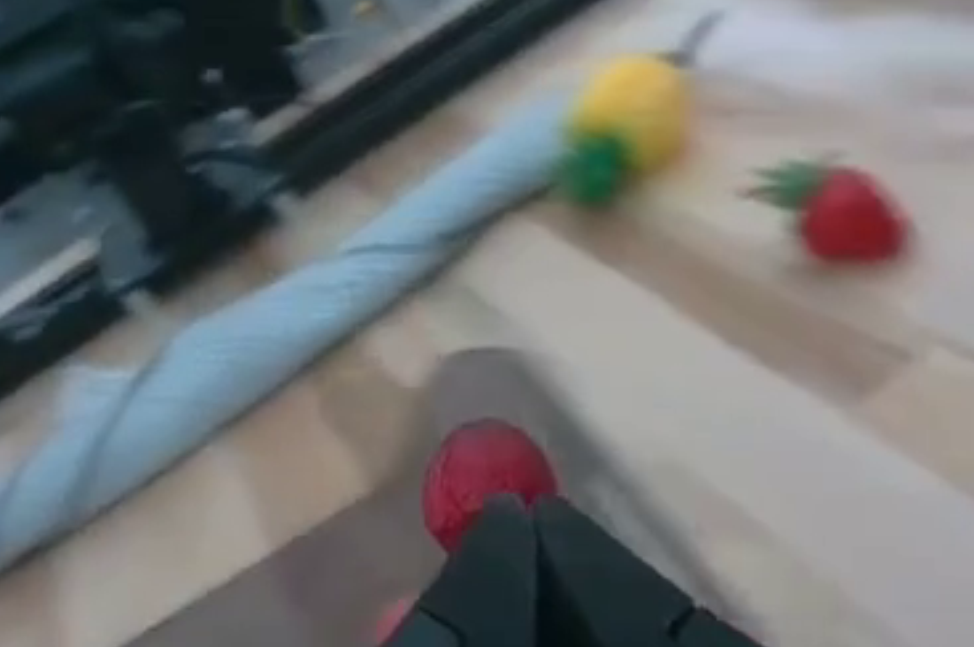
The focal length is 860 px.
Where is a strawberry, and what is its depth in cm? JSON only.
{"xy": [832, 194], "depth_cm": 28.8}
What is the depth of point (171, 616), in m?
0.32
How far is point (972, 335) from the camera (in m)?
0.26
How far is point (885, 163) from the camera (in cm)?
32.8
